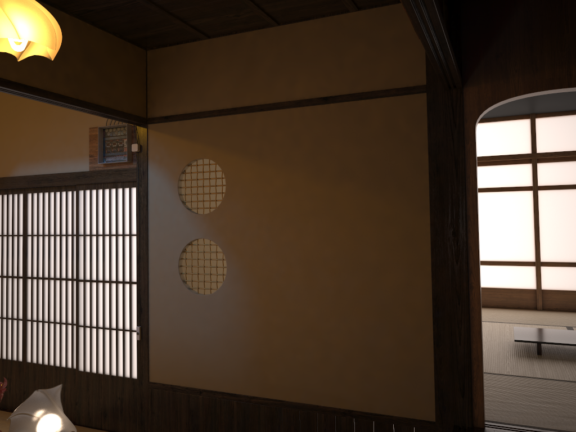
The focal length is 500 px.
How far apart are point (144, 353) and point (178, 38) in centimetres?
243

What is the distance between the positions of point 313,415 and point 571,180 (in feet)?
29.9

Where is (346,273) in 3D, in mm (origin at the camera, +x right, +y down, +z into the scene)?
(383, 470, 3253)

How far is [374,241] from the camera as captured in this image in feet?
10.4

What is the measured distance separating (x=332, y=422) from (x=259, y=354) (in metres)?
0.66

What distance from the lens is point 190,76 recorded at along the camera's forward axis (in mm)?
3783

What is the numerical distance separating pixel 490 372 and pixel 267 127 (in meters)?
2.59

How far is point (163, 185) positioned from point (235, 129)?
748 millimetres

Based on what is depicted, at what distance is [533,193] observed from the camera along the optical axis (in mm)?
6577

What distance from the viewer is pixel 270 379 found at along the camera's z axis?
3.45 m

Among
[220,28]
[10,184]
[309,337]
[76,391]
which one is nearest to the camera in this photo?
[309,337]

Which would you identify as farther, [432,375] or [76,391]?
[76,391]

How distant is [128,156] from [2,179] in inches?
59.1

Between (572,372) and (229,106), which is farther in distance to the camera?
(572,372)

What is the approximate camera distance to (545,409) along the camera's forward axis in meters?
3.16

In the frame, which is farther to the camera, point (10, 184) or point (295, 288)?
point (10, 184)

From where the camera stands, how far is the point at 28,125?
4462mm

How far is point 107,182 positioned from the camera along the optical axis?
13.4 feet

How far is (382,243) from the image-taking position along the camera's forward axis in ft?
10.4

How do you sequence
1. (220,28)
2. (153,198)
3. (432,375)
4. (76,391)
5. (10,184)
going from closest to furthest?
1. (432,375)
2. (220,28)
3. (153,198)
4. (76,391)
5. (10,184)

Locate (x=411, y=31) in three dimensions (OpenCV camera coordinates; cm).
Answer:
(78, -107, 313)

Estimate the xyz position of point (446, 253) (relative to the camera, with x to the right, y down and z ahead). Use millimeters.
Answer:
(956, 312, 3000)

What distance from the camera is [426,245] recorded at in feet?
10.0
